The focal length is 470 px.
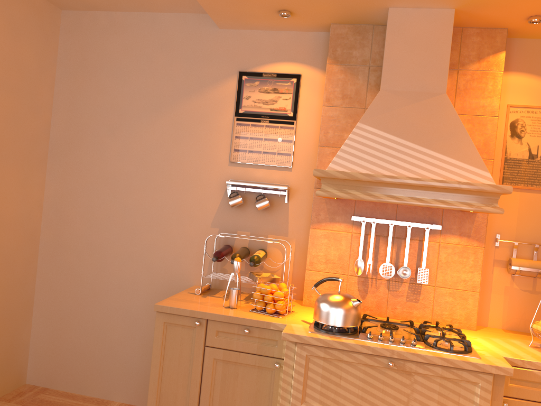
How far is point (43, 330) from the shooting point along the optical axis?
3.36 metres

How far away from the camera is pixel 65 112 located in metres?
3.34

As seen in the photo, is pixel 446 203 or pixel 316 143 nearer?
pixel 446 203

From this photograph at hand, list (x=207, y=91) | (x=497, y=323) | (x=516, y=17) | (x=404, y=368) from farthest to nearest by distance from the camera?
(x=207, y=91)
(x=497, y=323)
(x=516, y=17)
(x=404, y=368)

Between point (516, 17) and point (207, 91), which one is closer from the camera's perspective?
point (516, 17)

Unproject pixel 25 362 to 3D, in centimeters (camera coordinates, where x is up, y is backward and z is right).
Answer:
(-114, -335, -176)

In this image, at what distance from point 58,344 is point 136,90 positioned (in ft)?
6.18

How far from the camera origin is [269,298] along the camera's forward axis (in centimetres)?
256

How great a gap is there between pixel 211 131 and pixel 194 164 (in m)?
0.25

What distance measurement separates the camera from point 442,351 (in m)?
2.17

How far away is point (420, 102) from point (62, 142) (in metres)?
2.44

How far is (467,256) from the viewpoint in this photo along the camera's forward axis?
8.77 ft

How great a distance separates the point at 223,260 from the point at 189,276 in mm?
267

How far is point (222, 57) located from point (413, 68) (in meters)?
1.28

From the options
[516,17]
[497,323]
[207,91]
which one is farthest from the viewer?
[207,91]

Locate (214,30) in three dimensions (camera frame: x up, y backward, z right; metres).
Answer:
(1.15, -3.14, -0.38)

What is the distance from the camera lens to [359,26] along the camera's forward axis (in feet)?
9.20

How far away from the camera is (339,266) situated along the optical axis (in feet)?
9.24

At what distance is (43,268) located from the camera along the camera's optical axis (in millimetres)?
3368

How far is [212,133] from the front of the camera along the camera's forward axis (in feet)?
10.3

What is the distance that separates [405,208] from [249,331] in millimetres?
1143

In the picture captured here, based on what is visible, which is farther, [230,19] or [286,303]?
[230,19]

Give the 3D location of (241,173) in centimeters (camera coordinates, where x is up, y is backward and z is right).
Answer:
(20, -309, -19)
